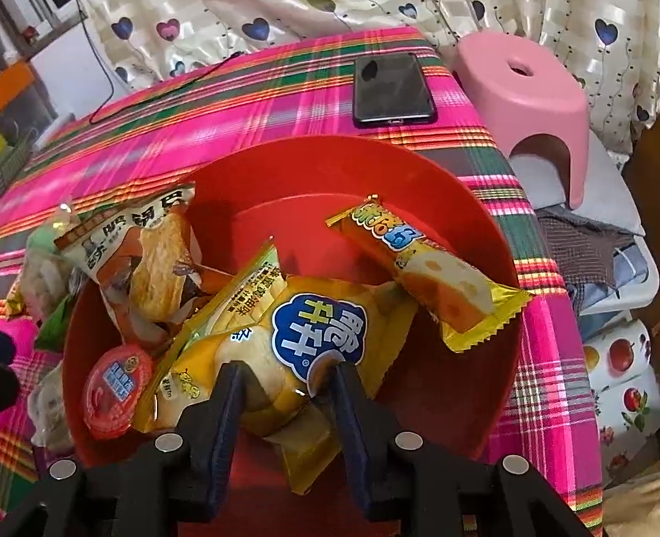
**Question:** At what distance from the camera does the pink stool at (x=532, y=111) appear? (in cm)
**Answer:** Around 38.8 centimeters.

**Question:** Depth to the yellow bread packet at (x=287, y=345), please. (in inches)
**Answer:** Around 4.6 inches.

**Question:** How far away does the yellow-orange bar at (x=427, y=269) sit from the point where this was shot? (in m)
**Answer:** Around 0.135 meters.

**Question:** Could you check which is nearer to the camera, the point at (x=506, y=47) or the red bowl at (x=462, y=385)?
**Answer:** The red bowl at (x=462, y=385).

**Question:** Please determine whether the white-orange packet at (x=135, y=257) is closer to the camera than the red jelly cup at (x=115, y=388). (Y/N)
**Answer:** N.

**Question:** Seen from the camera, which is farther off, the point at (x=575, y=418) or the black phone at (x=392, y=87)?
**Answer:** The black phone at (x=392, y=87).

